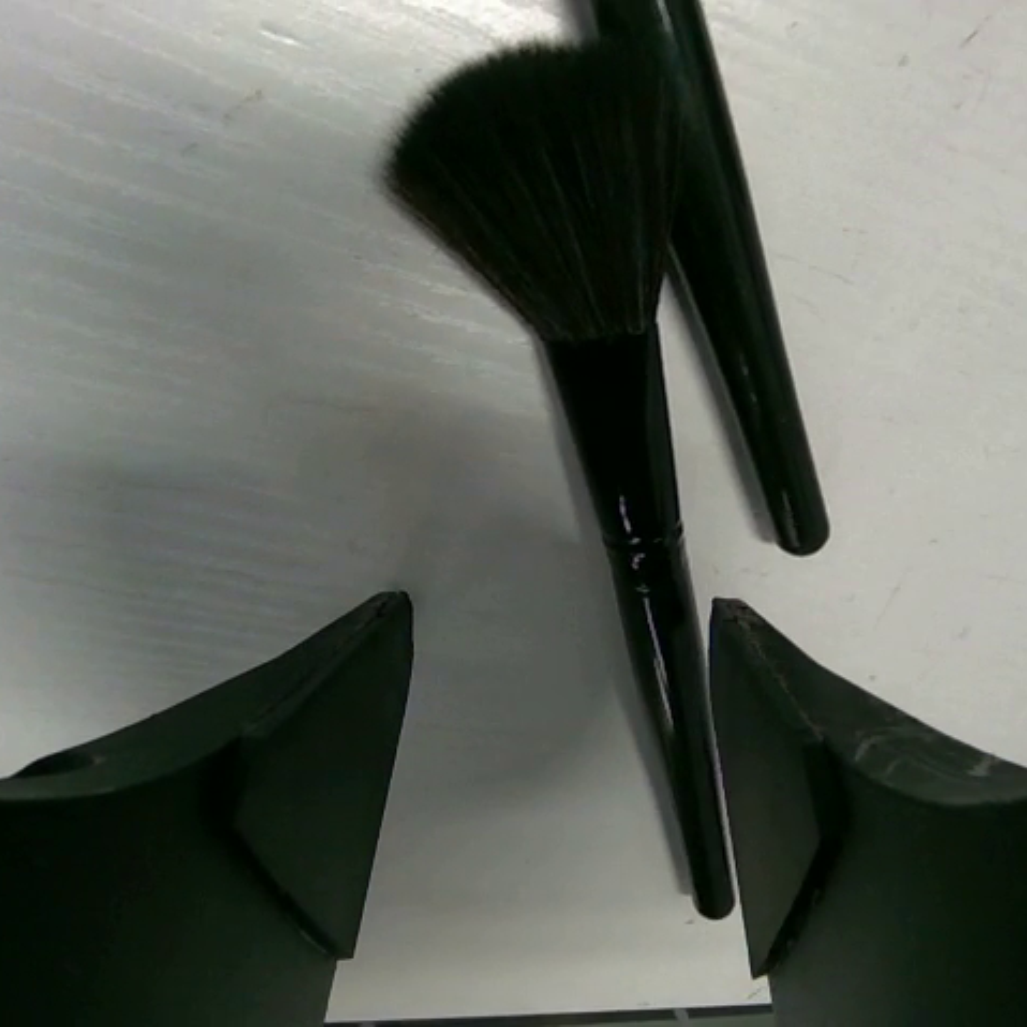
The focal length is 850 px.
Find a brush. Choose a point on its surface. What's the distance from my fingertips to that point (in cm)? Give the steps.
Where the fingertips would meet: at (555, 615), depth ≈ 14.9 cm
Brush: at (719, 254), depth ≈ 12.5 cm
Ahead = object depth − fingertip depth = 12.5 − 14.9 = -2.4 cm
Right of the fingertips ≈ 2.5 cm
Down from the fingertips ≈ -5.7 cm
Distance = √(ahead² + right² + down²) = √((-2.4)² + 2.5² + (-5.7)²) = 6.7 cm
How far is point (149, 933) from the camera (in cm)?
6.5
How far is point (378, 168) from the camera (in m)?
0.116
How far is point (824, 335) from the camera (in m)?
0.147
